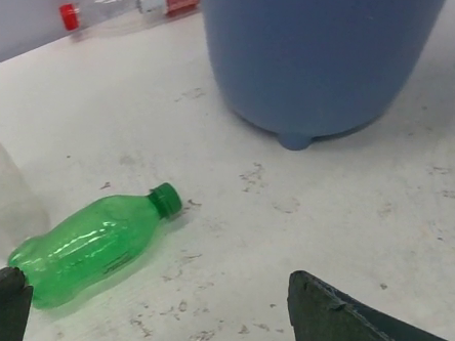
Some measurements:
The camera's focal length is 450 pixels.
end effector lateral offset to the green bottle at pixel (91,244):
0.063 m to the left.
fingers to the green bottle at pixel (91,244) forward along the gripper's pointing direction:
0.142 m.
